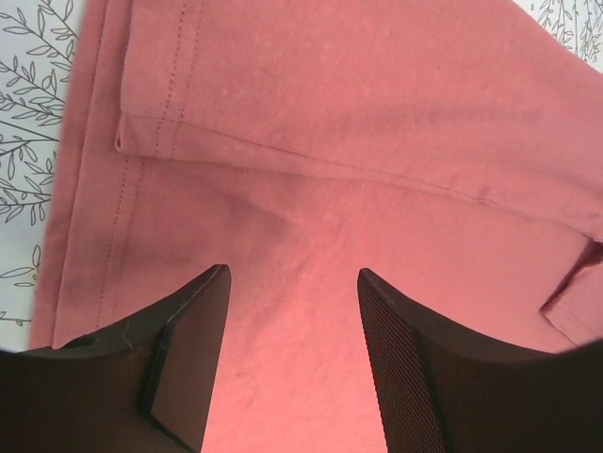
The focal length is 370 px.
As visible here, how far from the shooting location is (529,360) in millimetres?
42

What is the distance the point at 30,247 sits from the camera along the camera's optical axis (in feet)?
0.432

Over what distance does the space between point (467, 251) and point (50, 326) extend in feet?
0.765

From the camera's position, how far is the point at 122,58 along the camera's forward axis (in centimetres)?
11.8

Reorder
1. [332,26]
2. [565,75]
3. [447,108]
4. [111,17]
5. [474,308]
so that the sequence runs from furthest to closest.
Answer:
[474,308] > [565,75] > [447,108] > [332,26] > [111,17]

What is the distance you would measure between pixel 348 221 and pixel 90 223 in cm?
11.5

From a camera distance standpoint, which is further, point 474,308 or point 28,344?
point 474,308

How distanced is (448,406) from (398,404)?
1.25 inches

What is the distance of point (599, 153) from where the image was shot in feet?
0.798

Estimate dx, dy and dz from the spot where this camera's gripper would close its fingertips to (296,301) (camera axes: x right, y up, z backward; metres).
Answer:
(0.002, -0.019, -0.044)

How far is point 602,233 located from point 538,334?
108 mm

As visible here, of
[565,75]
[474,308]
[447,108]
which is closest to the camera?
[447,108]

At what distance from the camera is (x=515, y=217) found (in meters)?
0.251

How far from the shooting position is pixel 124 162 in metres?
0.132

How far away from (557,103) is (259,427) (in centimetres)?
25.9

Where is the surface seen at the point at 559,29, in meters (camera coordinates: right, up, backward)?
(0.146, 0.110, -0.201)

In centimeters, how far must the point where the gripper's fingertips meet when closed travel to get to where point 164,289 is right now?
5.6

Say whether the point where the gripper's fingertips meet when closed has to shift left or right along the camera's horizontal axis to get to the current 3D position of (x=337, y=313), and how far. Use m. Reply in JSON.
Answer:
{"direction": "right", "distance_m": 0.026}

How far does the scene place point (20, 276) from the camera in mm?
134

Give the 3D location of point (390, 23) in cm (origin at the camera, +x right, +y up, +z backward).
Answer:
(4.0, 8.6, -15.2)

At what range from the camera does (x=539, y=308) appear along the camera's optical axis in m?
0.319

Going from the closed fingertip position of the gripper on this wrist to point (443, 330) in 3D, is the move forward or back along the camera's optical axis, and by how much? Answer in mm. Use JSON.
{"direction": "back", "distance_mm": 66}

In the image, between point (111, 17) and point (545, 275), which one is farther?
point (545, 275)

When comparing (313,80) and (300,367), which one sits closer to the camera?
(313,80)

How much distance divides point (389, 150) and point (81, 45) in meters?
0.126

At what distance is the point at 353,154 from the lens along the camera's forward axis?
0.164 metres

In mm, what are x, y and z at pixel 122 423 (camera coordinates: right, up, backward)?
(-30, -34, -63)
